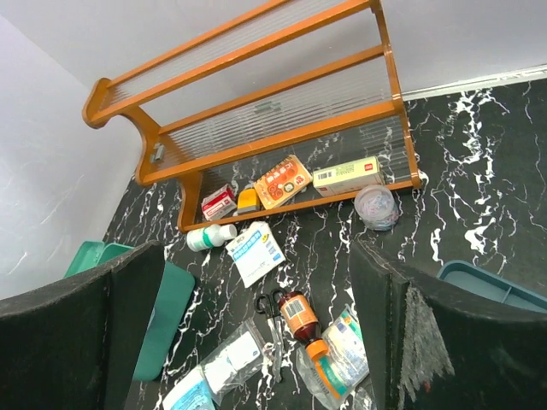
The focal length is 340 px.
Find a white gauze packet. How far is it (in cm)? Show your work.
Location: (255, 252)
Edge pixels: (235, 262), (275, 241)
Size in pixels = sqrt((275 - 235)^2 + (262 - 241)^2) = 45 px
Real size: about 8.7 cm
Depth = focal length * real size / size in pixels = 340 * 8.7 / 45 = 65.7 cm
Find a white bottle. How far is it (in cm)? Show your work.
Location: (203, 238)
Edge pixels: (187, 242), (236, 230)
Size in pixels = sqrt((236 - 187)^2 + (242 - 230)^2) = 50 px
Real size: about 10.2 cm
Depth = focal length * real size / size in pixels = 340 * 10.2 / 50 = 69.4 cm
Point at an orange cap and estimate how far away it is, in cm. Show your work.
Location: (318, 348)
Edge pixels: (308, 355), (326, 344)
Size in pixels = sqrt((326 - 308)^2 + (355 - 344)^2) = 21 px
Real size: about 2.9 cm
Depth = focal length * real size / size in pixels = 340 * 2.9 / 21 = 47.0 cm
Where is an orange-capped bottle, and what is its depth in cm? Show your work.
Location: (302, 322)
Edge pixels: (286, 294), (322, 356)
Size in pixels = sqrt((322 - 286)^2 + (356 - 294)^2) = 72 px
Real size: about 10.4 cm
Depth = focal length * real size / size in pixels = 340 * 10.4 / 72 = 49.1 cm
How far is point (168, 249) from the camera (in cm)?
75.8
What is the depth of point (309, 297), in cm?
55.0
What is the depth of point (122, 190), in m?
0.965
